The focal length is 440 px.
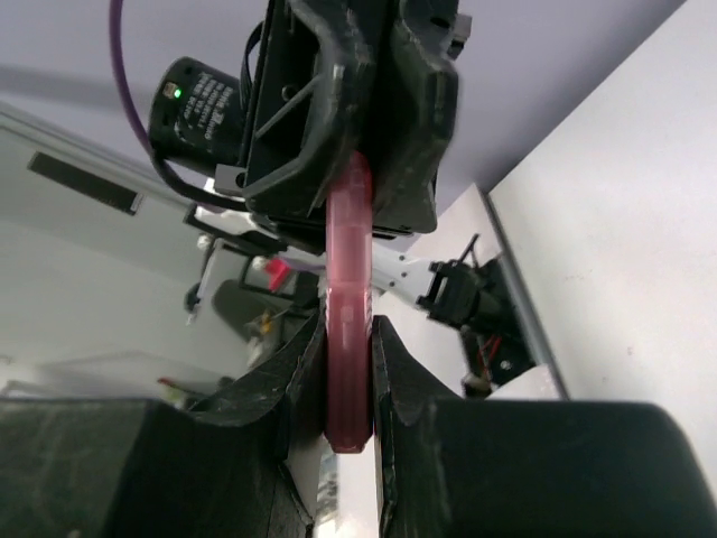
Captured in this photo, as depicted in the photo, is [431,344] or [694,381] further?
[431,344]

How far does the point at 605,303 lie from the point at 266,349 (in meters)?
2.379

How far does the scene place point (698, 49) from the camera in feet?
1.781

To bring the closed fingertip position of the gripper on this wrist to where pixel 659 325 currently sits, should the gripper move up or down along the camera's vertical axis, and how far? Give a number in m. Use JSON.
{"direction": "down", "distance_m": 0.044}

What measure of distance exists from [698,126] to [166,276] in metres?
2.808

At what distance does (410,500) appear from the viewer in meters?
0.043

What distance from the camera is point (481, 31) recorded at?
64.6cm

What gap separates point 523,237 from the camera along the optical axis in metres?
0.678

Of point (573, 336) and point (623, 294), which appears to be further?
point (573, 336)

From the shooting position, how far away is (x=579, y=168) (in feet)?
2.077

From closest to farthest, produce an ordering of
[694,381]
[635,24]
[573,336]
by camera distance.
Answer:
[694,381]
[573,336]
[635,24]

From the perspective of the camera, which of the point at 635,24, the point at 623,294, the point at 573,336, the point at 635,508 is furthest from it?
the point at 635,24

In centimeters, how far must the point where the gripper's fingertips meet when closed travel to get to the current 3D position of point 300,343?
3.9

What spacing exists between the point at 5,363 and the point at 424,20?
3.028 meters

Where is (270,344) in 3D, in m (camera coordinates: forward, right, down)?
(2.664, -0.592, 0.477)

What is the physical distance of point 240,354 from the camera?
2.880 meters

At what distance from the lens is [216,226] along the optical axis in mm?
511

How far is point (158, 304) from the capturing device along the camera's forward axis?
8.868ft

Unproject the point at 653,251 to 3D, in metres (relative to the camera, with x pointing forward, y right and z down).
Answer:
(0.493, 0.323, -0.016)

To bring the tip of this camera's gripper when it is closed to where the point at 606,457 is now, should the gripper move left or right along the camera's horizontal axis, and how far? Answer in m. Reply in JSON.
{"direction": "right", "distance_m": 0.023}

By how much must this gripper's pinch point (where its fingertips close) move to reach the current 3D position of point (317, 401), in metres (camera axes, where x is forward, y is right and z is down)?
(-0.046, -0.006, 0.013)

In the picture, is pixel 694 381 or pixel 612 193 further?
pixel 612 193

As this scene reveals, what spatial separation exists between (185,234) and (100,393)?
3.472ft

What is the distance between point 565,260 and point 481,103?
0.302 m

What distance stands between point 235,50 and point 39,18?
25.6cm

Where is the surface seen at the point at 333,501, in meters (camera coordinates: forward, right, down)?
(0.841, -0.067, 0.454)

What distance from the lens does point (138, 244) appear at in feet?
8.777
